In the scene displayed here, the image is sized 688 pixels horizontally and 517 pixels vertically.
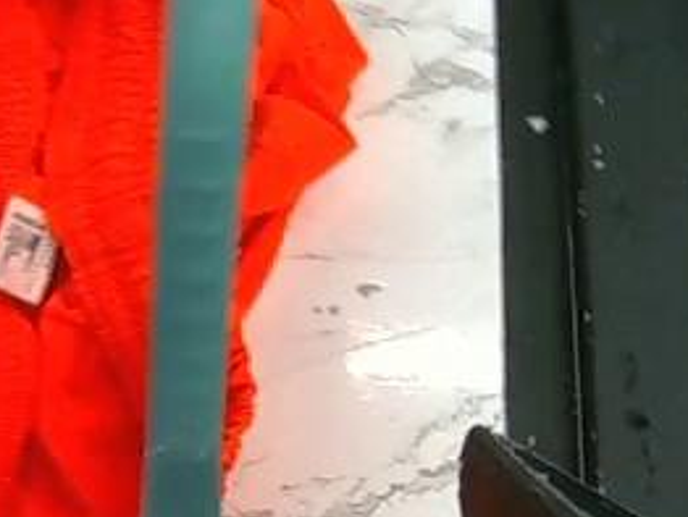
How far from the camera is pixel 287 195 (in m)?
0.362

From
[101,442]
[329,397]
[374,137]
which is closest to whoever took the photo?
[101,442]

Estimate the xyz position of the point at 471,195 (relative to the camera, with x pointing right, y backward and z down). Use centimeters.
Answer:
(4.5, -39.1, -2.3)

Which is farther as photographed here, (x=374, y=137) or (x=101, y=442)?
(x=374, y=137)

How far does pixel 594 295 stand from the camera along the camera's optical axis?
37.8 cm

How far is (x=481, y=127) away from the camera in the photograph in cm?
39.9

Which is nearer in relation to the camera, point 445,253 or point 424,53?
point 445,253

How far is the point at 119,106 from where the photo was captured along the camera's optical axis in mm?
343

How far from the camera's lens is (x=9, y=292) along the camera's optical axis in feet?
1.098

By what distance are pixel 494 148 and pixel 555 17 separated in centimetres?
6.4

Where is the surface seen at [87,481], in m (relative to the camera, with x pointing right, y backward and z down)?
(-0.087, -0.340, 0.076)

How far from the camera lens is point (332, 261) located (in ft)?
1.257

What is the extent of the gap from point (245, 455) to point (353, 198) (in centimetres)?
10.4

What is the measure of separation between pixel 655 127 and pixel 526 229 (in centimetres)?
5.8

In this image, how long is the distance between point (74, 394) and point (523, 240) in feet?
0.566

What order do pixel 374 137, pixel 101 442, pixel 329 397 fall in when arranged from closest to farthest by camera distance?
1. pixel 101 442
2. pixel 329 397
3. pixel 374 137

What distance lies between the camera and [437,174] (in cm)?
39.4

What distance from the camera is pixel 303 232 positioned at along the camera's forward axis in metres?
0.387

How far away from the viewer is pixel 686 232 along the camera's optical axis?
383 mm

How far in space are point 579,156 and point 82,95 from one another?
0.596 feet

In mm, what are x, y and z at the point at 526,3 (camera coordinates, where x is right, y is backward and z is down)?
(69, -422, -98)

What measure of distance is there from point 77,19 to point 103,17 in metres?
0.011

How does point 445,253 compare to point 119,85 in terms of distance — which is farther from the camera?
point 445,253
